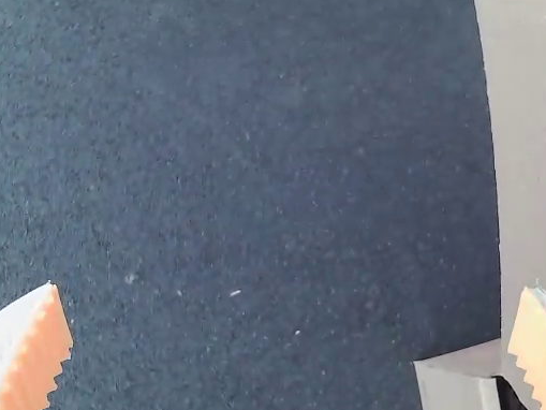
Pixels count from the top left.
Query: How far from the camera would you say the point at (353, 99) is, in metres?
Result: Somewhere near 0.288 m.
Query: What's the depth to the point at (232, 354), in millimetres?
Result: Roughly 261 mm.
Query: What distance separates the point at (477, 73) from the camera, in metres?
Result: Somewhere near 0.295 m.
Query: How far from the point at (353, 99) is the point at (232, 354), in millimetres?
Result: Just about 136 mm.
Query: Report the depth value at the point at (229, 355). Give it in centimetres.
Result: It's 26.1 cm away.
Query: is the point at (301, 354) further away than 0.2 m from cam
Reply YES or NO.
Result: YES
